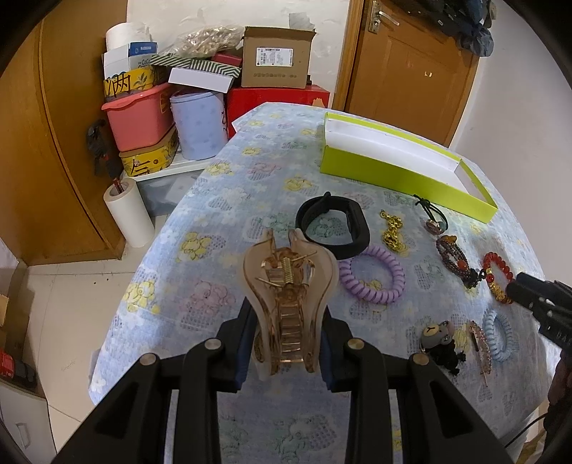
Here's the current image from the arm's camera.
Quick one: depth of point <361, 349>?
7.2 centimetres.

Ranking point <309, 126> and point <158, 300> by distance from the camera, which comes out farther?
Point <309, 126>.

Estimate how far from the lens point <196, 360> is.
6.5 centimetres.

Depth of point <351, 98> from the viewer?
83.4 centimetres.

depth of point <196, 117>
60.6 centimetres.

Report the point-to-point distance between point <196, 360> and point <158, 300>.
8.1 centimetres.

how far is it point <340, 231> to point <351, 98>
98.2 centimetres.

